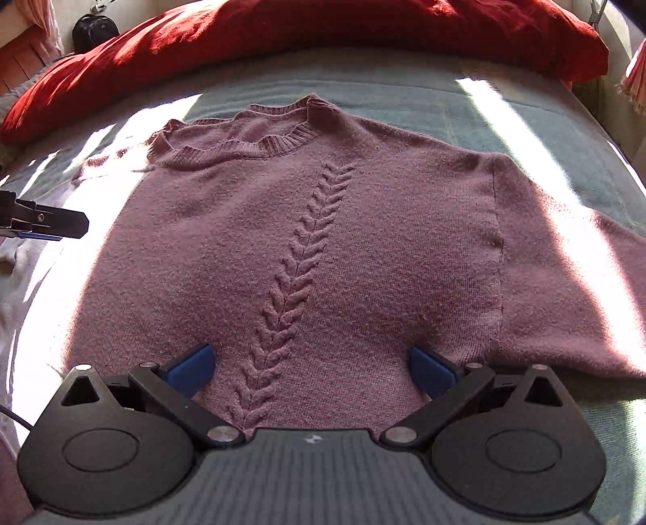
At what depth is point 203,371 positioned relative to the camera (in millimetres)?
117

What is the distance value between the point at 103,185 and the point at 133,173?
47 millimetres

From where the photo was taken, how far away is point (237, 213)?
7.59 inches

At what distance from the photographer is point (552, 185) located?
189 mm

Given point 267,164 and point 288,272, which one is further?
point 267,164

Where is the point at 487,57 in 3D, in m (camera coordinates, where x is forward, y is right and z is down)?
(0.341, 0.297, -0.374)

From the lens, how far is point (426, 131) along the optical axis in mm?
242

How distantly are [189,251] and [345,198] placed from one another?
10.8 cm

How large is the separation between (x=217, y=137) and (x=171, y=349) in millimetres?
209

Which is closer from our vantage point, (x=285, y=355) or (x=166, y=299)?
(x=285, y=355)

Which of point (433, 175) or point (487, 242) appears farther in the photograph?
point (433, 175)

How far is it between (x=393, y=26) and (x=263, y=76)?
0.228 m

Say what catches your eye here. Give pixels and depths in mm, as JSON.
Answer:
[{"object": "grey-green blanket", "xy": [403, 93], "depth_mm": 287}, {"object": "red duvet", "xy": [323, 32], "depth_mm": 370}]

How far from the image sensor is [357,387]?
131 millimetres

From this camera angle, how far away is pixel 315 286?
159 mm

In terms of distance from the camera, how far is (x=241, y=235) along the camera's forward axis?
0.183m

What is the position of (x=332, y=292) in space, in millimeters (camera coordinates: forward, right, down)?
(156, 11, 8)

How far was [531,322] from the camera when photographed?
0.418 feet
